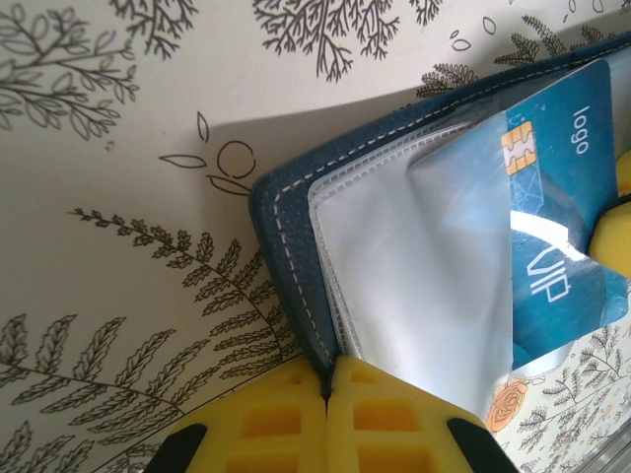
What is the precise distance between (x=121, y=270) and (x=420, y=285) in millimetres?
65

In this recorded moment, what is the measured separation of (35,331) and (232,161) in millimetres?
45

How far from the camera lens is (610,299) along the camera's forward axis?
12.1 centimetres

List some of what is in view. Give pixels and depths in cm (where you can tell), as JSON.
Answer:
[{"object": "clear sleeve", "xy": [414, 286]}, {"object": "light blue credit card", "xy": [564, 222], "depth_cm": 10.4}]

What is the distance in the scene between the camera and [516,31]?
0.099 meters

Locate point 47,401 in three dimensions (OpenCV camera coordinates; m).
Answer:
(-0.049, 0.030, 0.069)

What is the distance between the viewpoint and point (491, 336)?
11.1 cm

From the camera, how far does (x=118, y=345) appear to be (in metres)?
0.072

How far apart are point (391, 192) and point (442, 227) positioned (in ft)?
0.059

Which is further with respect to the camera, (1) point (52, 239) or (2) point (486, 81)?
(2) point (486, 81)

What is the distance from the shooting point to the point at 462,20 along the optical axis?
0.294 feet

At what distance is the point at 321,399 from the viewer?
72mm

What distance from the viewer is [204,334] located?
81 millimetres

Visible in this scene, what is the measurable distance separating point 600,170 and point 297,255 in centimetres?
8.7

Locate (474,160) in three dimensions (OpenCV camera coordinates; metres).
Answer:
(0.035, -0.017, 0.086)

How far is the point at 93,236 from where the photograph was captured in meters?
0.064

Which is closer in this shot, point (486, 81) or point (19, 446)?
point (19, 446)
